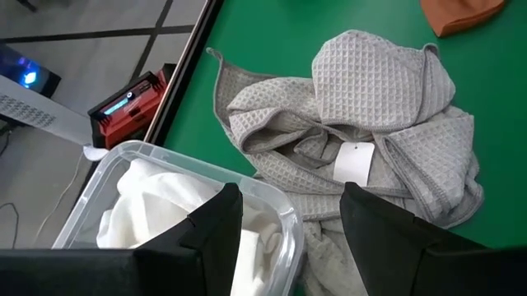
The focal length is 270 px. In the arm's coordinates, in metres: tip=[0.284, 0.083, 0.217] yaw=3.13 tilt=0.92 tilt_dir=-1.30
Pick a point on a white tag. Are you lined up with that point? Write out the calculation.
White tag: pixel (354, 161)
Spot straight below the gripper: (340, 257)
Gap right in the picture ≈ 0.028 m
Gap up in the picture ≈ 0.089 m
Picture right, in the arm's axes = (cos(yaw), sin(yaw)) = (cos(3.13), sin(3.13)) = (-1.000, 0.012)
Picture up, in the arm's axes = (-sin(yaw), cos(yaw)) = (-0.012, -1.000)
Move = gap right × picture right + gap up × picture up = 0.028 × (-1.000, 0.012) + 0.089 × (-0.012, -1.000) = (-0.029, -0.089) m
Target = tip + move = (0.284, 0.083) + (-0.029, -0.089) = (0.255, -0.006) m
Distance to move = √((-0.029)² + (-0.089)²) = 0.094 m
Lined up (within 0.02 m)? 0.094 ≥ 0.02, so no
